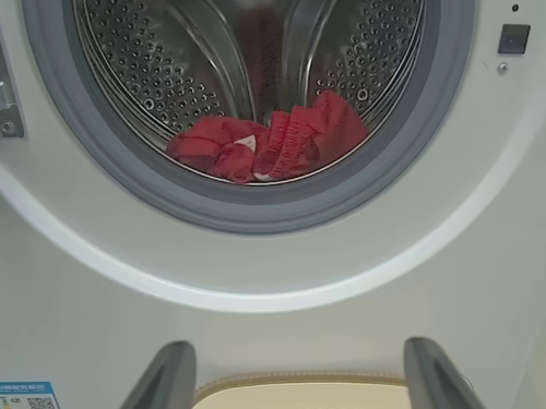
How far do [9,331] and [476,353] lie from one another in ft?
1.55

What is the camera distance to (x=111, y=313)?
49.6 centimetres

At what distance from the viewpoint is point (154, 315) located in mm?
499

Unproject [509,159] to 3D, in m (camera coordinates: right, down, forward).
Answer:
(0.193, -0.036, 0.437)

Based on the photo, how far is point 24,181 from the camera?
0.44 m

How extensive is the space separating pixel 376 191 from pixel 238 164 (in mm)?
134

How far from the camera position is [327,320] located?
0.51 m

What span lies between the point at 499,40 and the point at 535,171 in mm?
108

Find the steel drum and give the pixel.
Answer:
(204, 10)

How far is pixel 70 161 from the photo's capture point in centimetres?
44.4

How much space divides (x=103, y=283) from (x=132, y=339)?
6.9 cm

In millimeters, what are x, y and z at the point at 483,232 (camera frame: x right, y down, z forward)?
(184, 25, 460)

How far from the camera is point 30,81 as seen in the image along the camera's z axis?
421 mm

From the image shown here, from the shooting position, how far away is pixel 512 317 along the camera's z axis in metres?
0.51

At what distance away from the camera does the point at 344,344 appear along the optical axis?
1.712 feet
